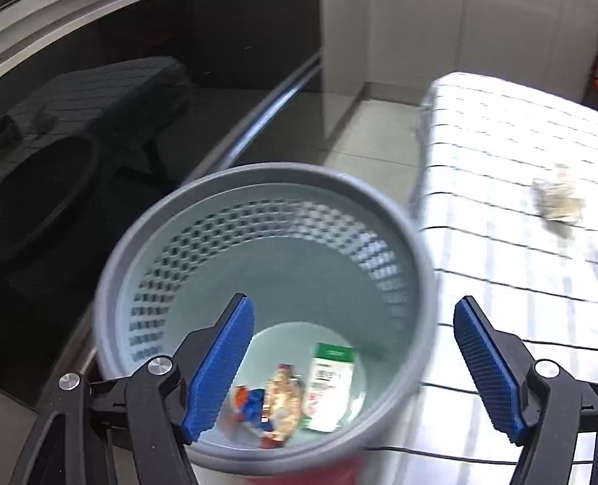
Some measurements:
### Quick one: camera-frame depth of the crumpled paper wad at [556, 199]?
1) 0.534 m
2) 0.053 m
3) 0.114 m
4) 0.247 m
4

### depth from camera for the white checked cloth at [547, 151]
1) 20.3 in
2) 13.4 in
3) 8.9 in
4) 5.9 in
2

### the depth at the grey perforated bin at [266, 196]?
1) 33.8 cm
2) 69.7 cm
1

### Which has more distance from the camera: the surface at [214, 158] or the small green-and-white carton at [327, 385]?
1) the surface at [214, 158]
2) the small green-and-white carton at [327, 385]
1

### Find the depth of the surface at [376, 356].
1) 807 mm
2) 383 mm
2

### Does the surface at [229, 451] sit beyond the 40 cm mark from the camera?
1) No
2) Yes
1

